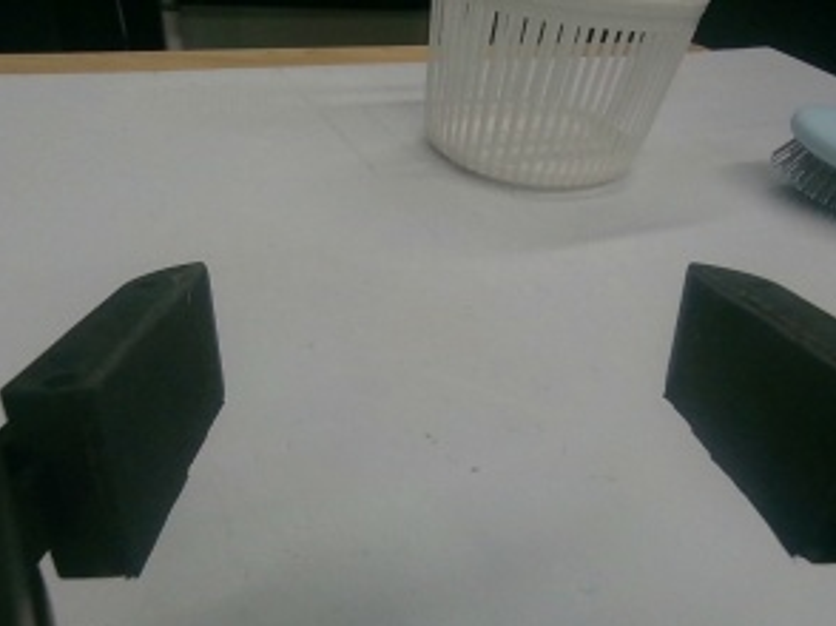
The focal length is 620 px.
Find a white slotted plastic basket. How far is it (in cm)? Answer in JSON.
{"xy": [550, 69], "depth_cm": 27.9}
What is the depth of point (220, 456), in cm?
17.1
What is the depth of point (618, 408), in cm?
20.9
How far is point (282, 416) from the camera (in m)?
0.18
